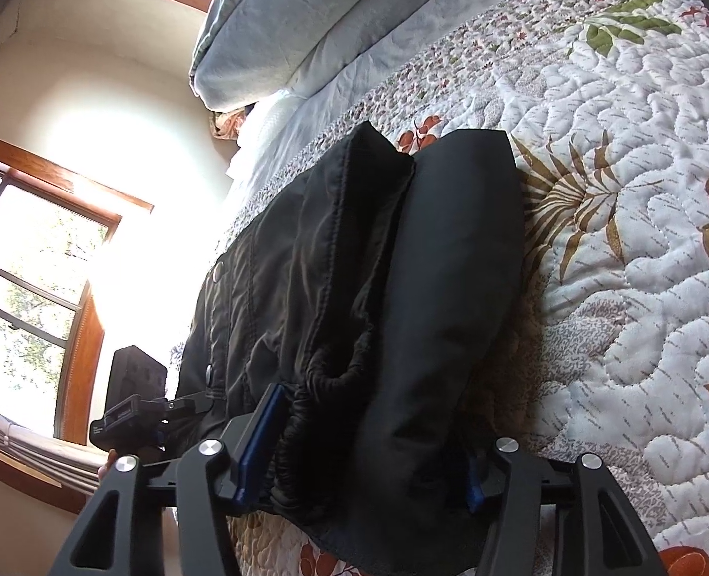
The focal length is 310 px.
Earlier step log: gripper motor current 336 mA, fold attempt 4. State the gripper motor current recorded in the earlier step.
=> 336 mA
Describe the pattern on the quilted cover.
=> leaves and plant motifs on white
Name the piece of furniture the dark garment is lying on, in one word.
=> bed
Is it the point located at [408, 292] or the spot at [130, 419] that's closer to the camera?
=> point located at [408, 292]
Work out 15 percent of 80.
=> 12
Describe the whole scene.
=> A folded black garment lies on a white quilted bedspread with a leafy print, with gripper jaws at the lower edge of the view. Grey bedding is bunched up at the top. On the left, a wood-framed window lets in bright daylight, and another dark device is visible near it.
Camera-to-point located at [333, 382] range, in millimeters? Leave out the unit.
=> 85
